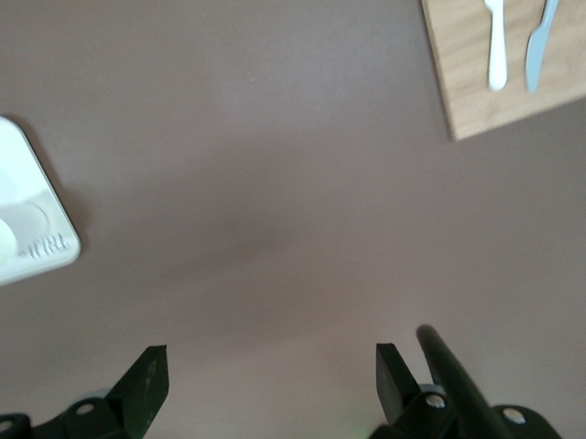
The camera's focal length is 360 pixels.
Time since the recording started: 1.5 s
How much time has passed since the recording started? 1.5 seconds have passed since the recording started.
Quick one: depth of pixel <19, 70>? 45.7 cm
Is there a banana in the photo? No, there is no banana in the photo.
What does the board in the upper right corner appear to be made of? Light-coloured wood
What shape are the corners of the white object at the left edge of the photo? Rounded
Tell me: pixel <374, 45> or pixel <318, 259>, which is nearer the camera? pixel <374, 45>
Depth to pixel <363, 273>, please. 56.2 cm
